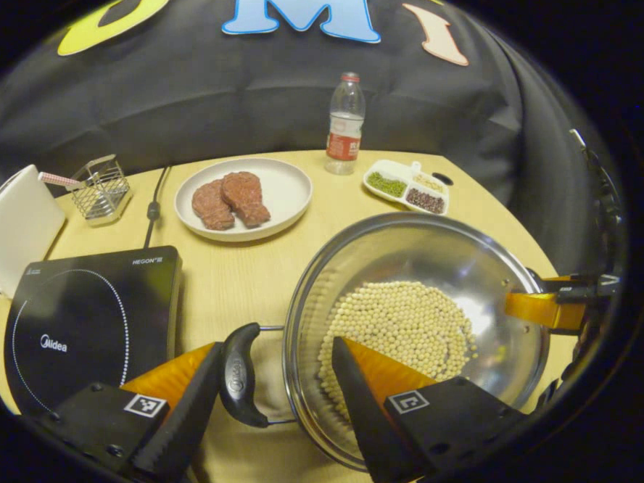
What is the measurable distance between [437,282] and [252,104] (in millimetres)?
421

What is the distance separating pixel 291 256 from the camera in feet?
0.822

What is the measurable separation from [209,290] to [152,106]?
377 millimetres

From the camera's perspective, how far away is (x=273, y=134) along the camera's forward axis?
0.401m

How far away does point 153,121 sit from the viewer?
283 mm

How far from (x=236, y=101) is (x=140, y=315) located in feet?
1.305

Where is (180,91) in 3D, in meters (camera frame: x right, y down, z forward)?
(-0.219, -0.298, 0.258)

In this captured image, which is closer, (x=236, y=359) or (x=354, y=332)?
(x=236, y=359)

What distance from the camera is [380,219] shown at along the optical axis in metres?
0.199

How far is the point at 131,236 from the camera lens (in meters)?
0.241

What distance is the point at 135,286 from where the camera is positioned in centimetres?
14.7

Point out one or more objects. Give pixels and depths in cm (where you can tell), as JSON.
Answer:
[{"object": "steel pot", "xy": [426, 254], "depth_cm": 23.3}, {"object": "water bottle", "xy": [346, 125]}, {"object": "cable", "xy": [153, 208]}, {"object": "white board", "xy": [11, 226]}, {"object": "wire basket", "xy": [100, 190]}, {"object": "black induction cooktop", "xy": [91, 320]}]

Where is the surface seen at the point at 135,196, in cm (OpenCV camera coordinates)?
(-31.8, -9.4, 30.1)

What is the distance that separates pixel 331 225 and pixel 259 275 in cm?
11.9

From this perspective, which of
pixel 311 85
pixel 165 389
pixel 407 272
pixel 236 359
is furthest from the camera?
pixel 311 85

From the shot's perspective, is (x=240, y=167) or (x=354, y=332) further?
(x=240, y=167)

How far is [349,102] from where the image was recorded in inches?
12.18

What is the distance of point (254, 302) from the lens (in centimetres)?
20.5
